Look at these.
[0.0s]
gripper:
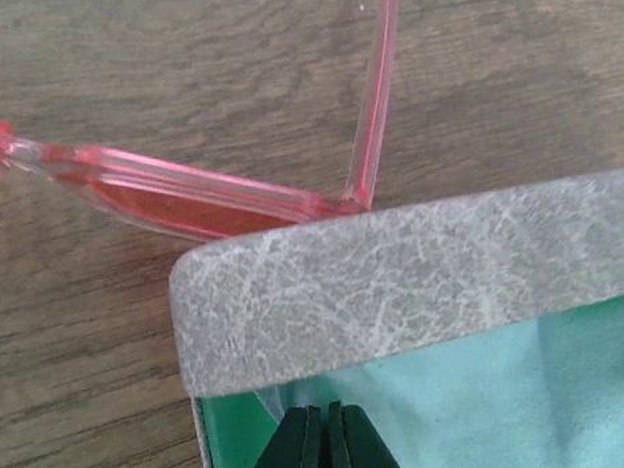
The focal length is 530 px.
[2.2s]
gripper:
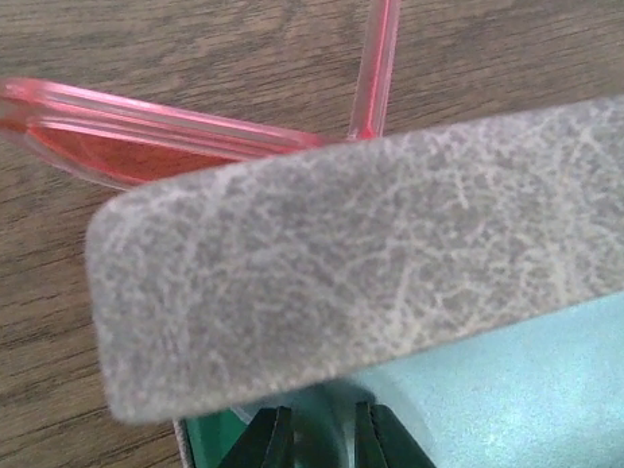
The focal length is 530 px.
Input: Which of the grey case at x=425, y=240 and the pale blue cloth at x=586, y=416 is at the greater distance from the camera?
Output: The pale blue cloth
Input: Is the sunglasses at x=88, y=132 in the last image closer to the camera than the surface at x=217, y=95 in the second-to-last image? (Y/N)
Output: Y
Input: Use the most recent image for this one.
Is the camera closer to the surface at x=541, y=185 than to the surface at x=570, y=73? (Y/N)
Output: Y
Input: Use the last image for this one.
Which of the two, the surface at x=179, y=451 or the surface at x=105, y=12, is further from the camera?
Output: The surface at x=105, y=12
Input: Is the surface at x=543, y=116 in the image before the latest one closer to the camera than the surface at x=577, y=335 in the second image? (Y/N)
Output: N
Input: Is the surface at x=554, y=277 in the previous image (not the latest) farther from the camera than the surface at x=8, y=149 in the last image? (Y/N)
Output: N
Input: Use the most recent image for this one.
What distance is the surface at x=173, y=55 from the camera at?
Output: 0.131 m
